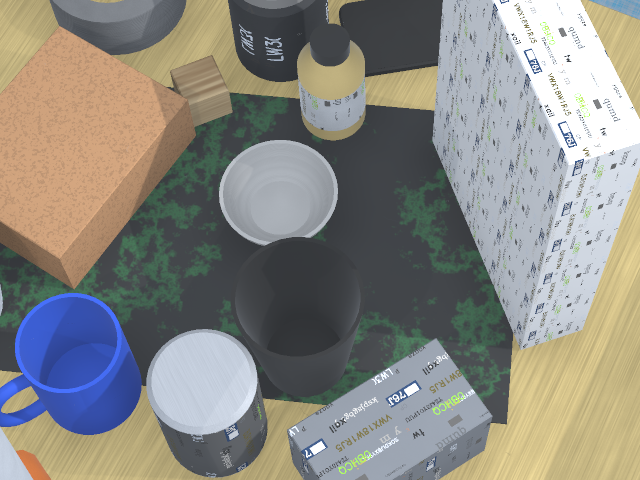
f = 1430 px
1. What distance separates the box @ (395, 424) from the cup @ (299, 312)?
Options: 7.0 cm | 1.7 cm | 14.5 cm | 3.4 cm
14.5 cm
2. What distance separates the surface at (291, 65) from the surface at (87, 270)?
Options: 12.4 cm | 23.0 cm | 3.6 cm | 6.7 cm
23.0 cm
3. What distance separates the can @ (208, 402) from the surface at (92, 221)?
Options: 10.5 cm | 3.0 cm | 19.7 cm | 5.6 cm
19.7 cm
